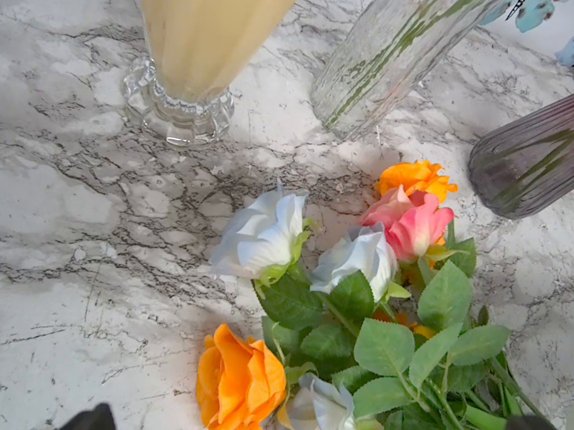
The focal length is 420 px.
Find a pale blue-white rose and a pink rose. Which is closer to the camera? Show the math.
Pale blue-white rose: pixel (361, 252), depth ≈ 29.7 cm
Pink rose: pixel (415, 221), depth ≈ 33.0 cm
Comparison: 29.7 < 33.0
Answer: pale blue-white rose
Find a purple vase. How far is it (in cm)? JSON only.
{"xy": [544, 153], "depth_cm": 41.5}
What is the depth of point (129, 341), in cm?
27.7
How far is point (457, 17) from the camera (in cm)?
30.1
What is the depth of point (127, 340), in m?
0.276
